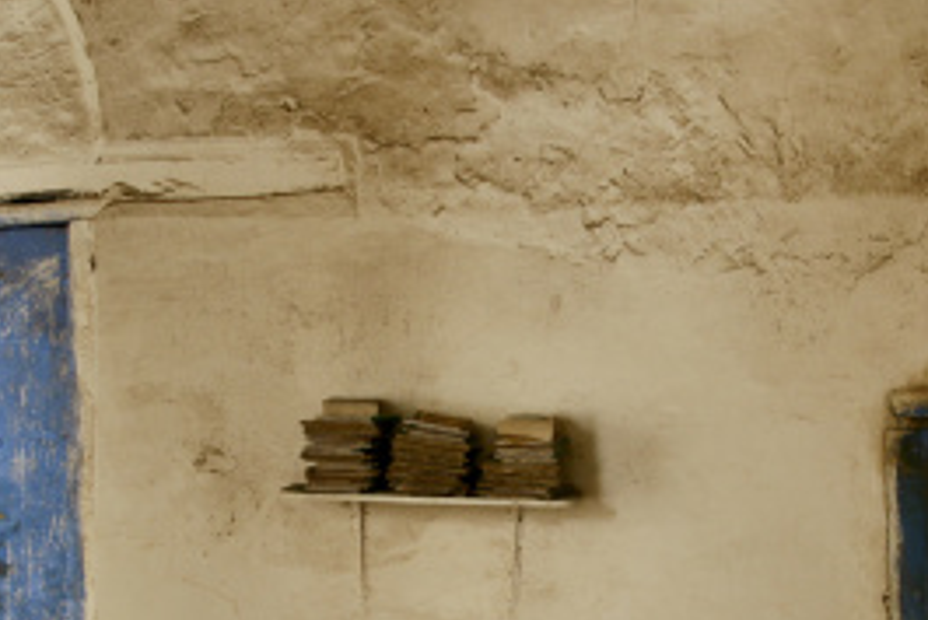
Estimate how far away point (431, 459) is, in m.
3.393
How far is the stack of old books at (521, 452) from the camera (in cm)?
336.5
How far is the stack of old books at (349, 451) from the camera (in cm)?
338.4
